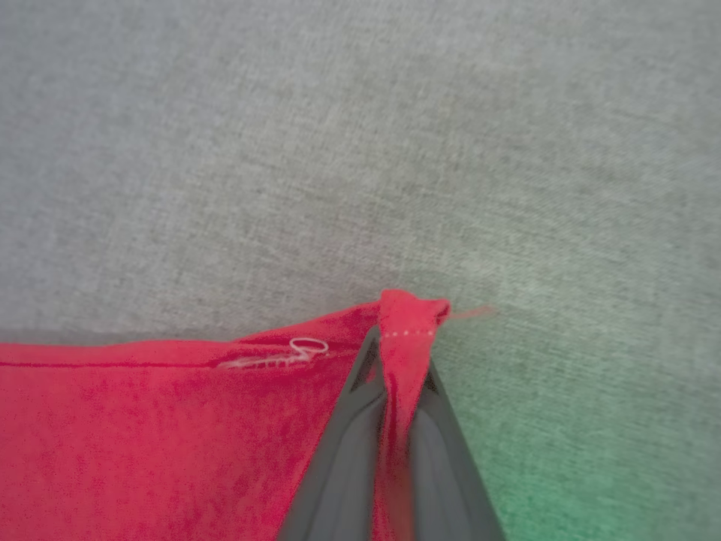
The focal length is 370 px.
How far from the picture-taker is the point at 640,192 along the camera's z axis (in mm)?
106

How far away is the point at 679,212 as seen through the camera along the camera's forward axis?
10.4 cm

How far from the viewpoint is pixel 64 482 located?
3.91 inches

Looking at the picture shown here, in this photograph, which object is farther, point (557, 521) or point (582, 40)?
point (582, 40)

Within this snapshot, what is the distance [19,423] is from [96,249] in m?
0.051

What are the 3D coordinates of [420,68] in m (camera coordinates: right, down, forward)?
(0.020, -0.067, 0.122)

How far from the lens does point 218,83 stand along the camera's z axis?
12.6cm

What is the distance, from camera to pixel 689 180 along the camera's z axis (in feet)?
0.347

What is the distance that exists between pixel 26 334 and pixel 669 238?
7.61 inches

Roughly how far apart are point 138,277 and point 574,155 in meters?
0.137

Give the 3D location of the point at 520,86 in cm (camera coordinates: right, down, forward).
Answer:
(5.3, -6.1, 11.8)

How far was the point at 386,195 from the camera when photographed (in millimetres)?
112

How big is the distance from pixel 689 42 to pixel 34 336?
23.5cm

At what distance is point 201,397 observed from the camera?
100 mm

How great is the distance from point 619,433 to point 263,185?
0.123 metres

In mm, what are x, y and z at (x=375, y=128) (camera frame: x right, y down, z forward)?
(5, -45, 118)

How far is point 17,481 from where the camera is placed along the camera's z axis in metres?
0.101

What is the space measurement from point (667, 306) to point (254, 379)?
0.116m

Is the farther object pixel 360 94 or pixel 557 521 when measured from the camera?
pixel 360 94

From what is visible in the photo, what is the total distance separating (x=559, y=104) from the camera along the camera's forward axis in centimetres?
11.5
